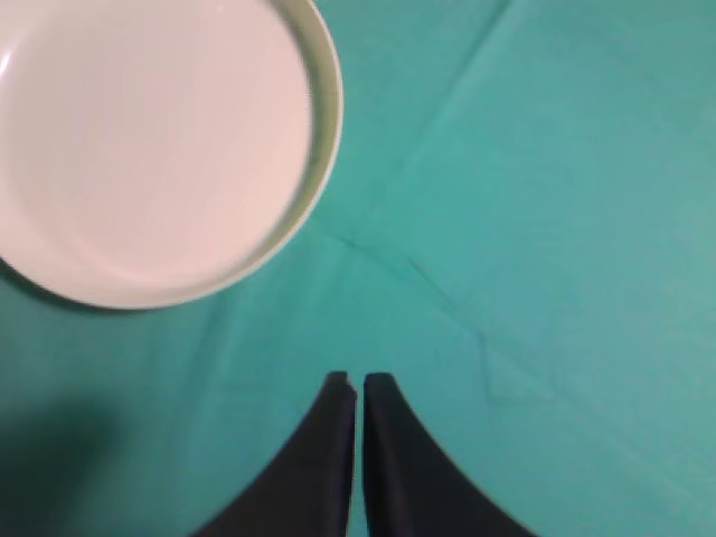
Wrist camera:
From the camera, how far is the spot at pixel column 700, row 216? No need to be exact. 29 centimeters
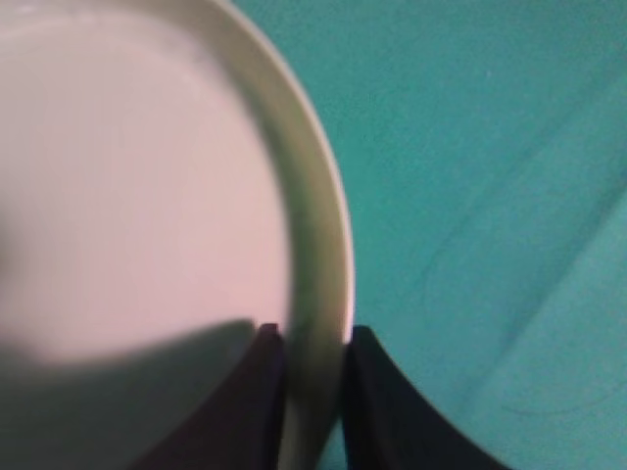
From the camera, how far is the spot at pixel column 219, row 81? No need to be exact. 13 centimeters
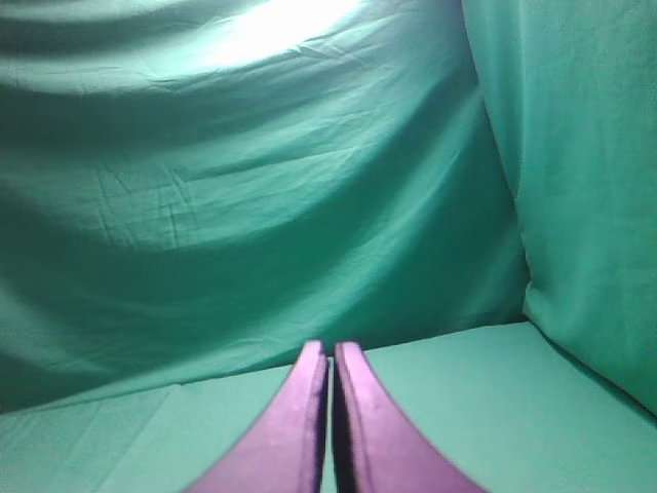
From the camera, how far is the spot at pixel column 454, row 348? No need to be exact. 63 centimeters
